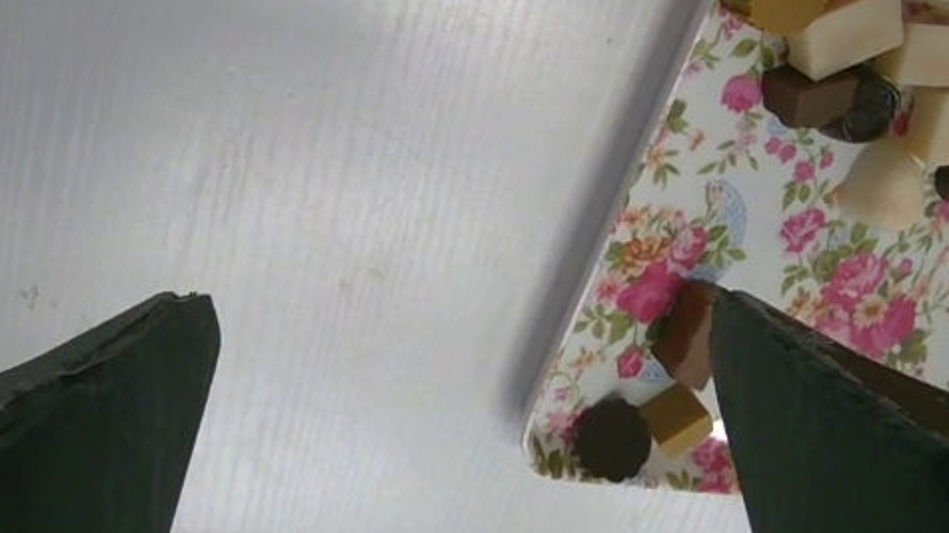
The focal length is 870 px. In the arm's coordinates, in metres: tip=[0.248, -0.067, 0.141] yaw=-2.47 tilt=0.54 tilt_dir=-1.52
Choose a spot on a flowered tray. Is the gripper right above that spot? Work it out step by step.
Flowered tray: pixel (922, 296)
Spot straight below the gripper: (324, 87)
Error right in the image ≈ 0.244 m
Error up in the image ≈ -0.115 m
Image right, in the arm's axes = (cos(yaw), sin(yaw)) = (cos(-2.47), sin(-2.47)) = (-0.783, -0.622)
Image up, in the arm's axes = (-sin(yaw), cos(yaw)) = (0.622, -0.783)
Move = error right × image right + error up × image up = 0.244 × (-0.783, -0.622) + (-0.115) × (0.622, -0.783) = (-0.263, -0.062) m
Target = tip + move = (0.248, -0.067) + (-0.263, -0.062) = (-0.015, -0.129) m
Distance to move = √((-0.263)² + (-0.062)²) = 0.270 m
Lined up (within 0.02 m)? 0.270 ≥ 0.02, so no
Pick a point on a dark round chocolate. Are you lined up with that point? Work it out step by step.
Dark round chocolate: pixel (614, 442)
Spot straight below the gripper: (324, 87)
Error right in the image ≈ 0.095 m
Error up in the image ≈ -0.142 m
Image right, in the arm's axes = (cos(yaw), sin(yaw)) = (cos(-2.47), sin(-2.47)) = (-0.783, -0.622)
Image up, in the arm's axes = (-sin(yaw), cos(yaw)) = (0.622, -0.783)
Move = error right × image right + error up × image up = 0.095 × (-0.783, -0.622) + (-0.142) × (0.622, -0.783) = (-0.163, 0.052) m
Target = tip + move = (0.248, -0.067) + (-0.163, 0.052) = (0.085, -0.015) m
Distance to move = √((-0.163)² + 0.052²) = 0.171 m
Lined up (within 0.02 m)? 0.171 ≥ 0.02, so no
